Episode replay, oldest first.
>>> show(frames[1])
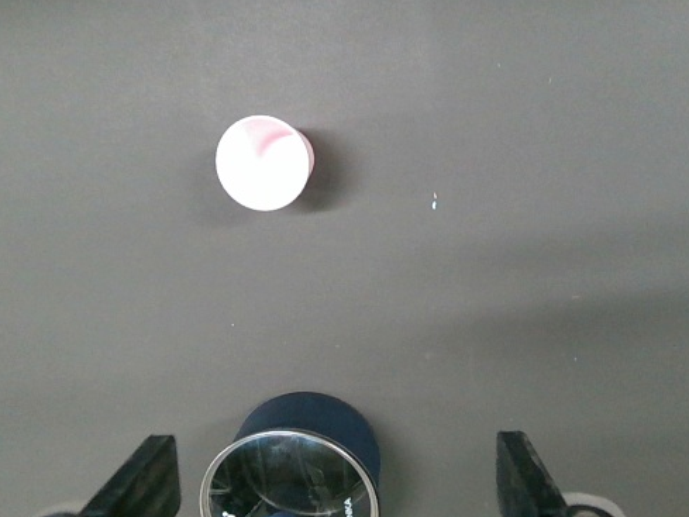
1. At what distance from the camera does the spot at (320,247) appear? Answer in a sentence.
The depth is 0.537 m.
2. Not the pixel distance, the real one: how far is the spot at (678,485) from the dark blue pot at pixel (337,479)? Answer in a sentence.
It comes to 0.360 m.
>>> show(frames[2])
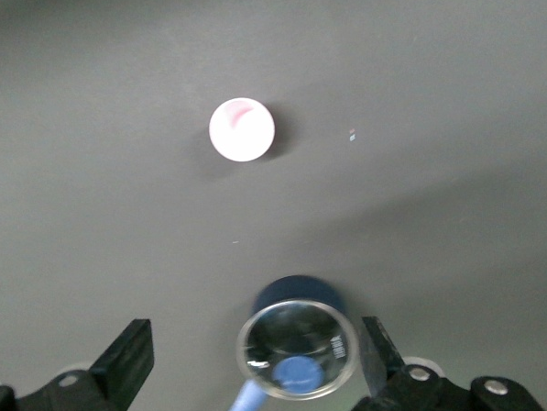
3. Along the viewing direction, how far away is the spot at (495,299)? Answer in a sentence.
I'd say 0.562 m.
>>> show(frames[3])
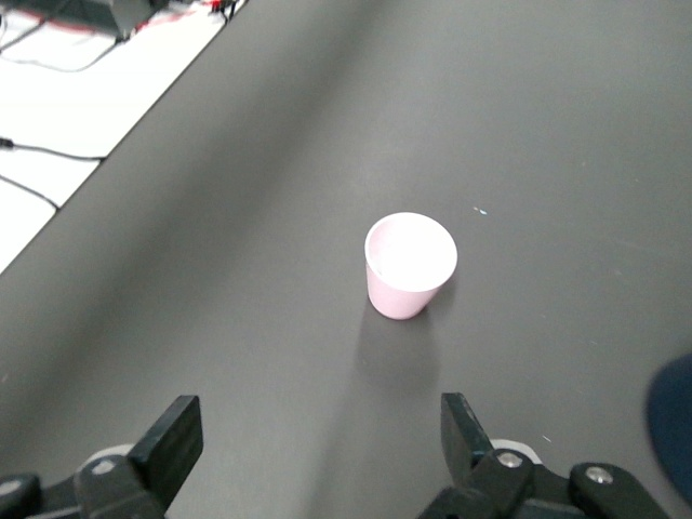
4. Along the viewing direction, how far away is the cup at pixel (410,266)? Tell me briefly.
Roughly 0.394 m from the viewpoint.
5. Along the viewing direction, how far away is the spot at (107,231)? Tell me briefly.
Looks like 0.434 m.
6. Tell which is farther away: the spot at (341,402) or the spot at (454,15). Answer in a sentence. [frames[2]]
The spot at (341,402) is farther.
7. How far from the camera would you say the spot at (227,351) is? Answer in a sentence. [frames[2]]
It's about 0.621 m away.
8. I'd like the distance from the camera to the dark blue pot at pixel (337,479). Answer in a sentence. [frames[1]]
The camera is 0.533 m from the dark blue pot at pixel (337,479).
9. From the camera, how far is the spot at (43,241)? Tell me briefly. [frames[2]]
Estimated at 0.581 m.
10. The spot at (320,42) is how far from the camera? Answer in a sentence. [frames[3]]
The depth is 0.618 m.
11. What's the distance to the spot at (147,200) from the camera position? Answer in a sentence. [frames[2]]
The spot at (147,200) sits about 0.550 m away.
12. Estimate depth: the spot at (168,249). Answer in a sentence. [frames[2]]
I'd say 0.572 m.
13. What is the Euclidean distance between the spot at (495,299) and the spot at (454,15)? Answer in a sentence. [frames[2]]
My estimate is 0.431 m.
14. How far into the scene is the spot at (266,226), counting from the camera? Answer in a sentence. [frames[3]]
The camera is 0.448 m from the spot at (266,226).
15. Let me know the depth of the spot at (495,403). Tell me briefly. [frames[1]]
Estimated at 0.554 m.
